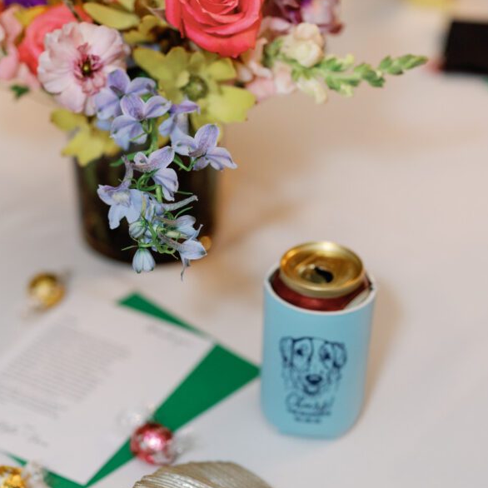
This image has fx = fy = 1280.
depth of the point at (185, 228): 0.745 m.
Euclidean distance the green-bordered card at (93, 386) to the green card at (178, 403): 0.063 m.
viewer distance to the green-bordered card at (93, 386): 0.909 m.
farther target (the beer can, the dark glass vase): The dark glass vase.
